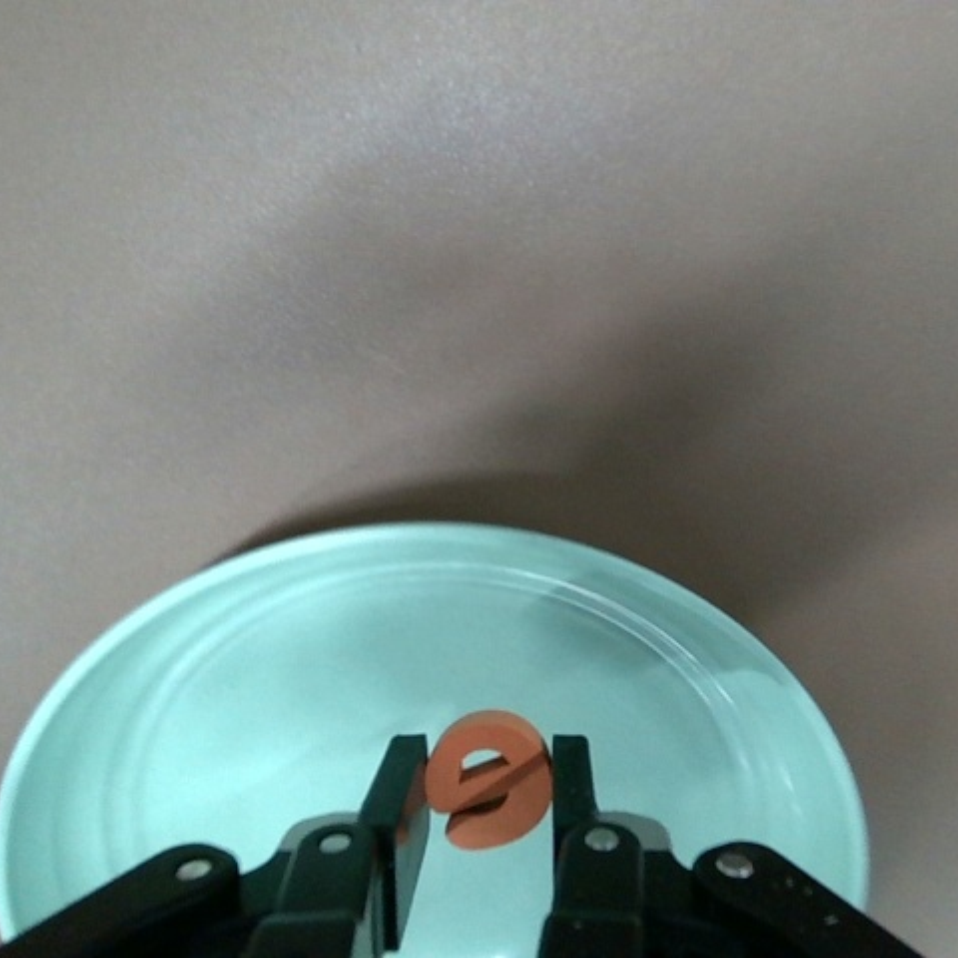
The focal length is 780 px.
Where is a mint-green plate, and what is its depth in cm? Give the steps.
Pixel: (234, 713)
Endpoints: (23, 737), (815, 707)
Apparent size = √((815 − 23)² + (737 − 707)²) = 793 px
Physical size ≈ 16.3 cm
Distance from the camera = focal length × physical size / apparent size = 780 × 16.3 / 793 = 16.0 cm
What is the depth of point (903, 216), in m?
0.16
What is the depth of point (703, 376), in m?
0.17
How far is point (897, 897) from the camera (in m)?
0.21
